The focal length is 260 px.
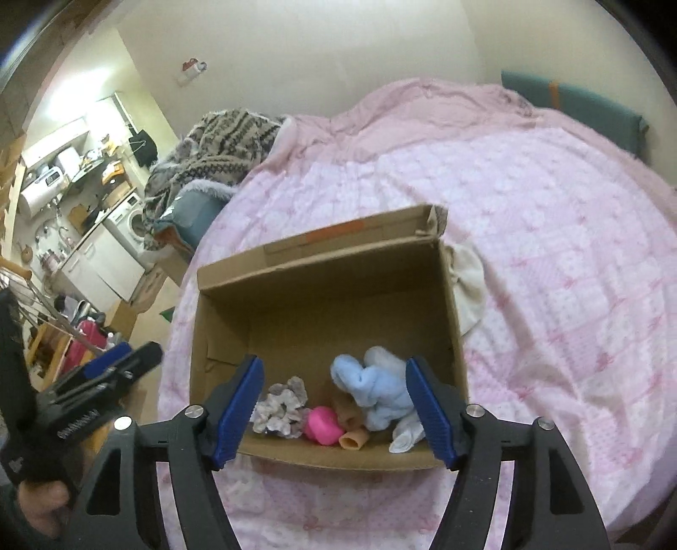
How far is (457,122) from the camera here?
0.822 m

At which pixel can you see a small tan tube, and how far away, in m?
[353,440], 0.233 m

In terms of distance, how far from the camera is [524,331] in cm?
25.9

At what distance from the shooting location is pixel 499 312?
11.62 inches

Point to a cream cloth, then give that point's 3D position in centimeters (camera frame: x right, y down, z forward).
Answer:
[468, 292], at (17.1, -0.1, 30.8)

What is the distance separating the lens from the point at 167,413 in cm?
37.3

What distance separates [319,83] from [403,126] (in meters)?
0.717

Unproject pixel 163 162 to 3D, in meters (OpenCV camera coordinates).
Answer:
(-0.777, -0.587, 0.867)

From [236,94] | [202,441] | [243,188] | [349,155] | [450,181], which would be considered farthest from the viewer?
[236,94]

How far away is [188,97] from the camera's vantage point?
1.145 m

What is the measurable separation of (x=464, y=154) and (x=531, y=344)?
0.602 metres

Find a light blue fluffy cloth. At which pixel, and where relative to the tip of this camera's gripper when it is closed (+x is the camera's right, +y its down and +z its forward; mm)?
(372, 391), offset (32, 52, 93)

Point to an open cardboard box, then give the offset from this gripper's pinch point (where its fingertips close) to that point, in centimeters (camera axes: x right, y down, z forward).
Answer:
[455,339], offset (9.0, -0.1, 5.5)

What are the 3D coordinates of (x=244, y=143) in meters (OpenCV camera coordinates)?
(-0.335, -0.546, 0.791)

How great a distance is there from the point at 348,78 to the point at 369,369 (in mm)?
1662

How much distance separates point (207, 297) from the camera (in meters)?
0.307

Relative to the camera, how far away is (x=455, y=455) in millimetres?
63

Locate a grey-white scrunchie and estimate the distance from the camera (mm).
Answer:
(282, 408), 288 mm

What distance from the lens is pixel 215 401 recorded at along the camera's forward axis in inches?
3.34

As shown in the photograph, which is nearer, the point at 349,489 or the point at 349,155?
the point at 349,489

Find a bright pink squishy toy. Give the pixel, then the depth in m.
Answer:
[324,425], 0.250 m

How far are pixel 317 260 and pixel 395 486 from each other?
0.798ft

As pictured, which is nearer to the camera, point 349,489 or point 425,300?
point 349,489
